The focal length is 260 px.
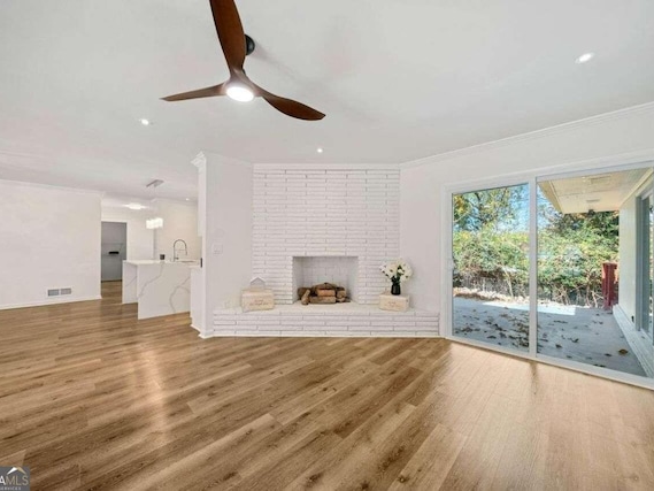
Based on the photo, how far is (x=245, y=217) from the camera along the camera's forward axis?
3.70m

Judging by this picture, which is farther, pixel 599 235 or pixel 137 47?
pixel 599 235

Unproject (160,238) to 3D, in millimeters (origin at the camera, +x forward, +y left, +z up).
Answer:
(6692, 4410, 188)

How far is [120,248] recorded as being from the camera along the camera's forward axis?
8602 millimetres

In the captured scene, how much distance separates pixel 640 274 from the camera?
2.40 meters

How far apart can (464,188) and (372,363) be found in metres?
2.38

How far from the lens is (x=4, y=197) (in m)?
4.65

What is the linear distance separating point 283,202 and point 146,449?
2.98m

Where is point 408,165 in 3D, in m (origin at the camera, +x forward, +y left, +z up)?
(3.66, -1.16, 1.15)

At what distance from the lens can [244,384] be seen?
2.18m

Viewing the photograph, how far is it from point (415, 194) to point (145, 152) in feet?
11.9

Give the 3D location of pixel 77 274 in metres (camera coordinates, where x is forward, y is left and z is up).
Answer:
(5.39, 5.34, -0.61)

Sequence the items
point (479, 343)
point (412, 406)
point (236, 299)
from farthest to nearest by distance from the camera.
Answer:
1. point (236, 299)
2. point (479, 343)
3. point (412, 406)

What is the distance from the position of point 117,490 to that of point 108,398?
1011 millimetres

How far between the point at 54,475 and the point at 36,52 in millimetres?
2413

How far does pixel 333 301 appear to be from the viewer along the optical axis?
3.86 metres

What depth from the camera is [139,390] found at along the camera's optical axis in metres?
2.09

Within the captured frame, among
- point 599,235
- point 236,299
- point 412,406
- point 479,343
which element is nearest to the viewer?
point 412,406

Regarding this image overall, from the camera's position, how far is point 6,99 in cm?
204

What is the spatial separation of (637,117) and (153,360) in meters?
5.03

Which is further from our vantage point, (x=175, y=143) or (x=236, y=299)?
(x=236, y=299)

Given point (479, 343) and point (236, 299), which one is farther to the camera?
point (236, 299)

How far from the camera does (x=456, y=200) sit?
3.37 metres
